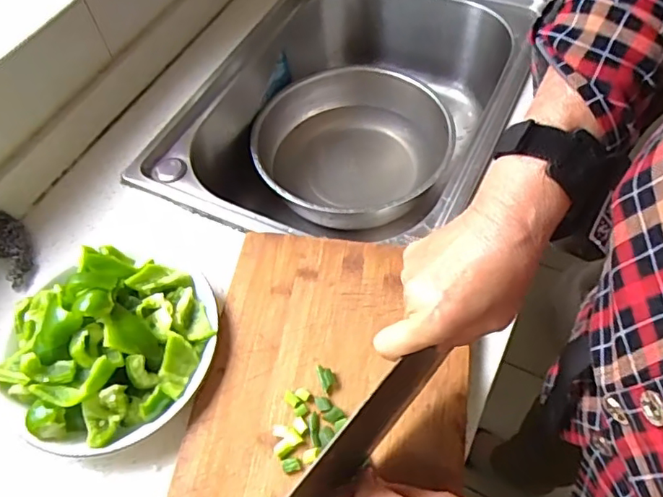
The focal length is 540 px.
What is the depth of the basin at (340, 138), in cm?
80.3
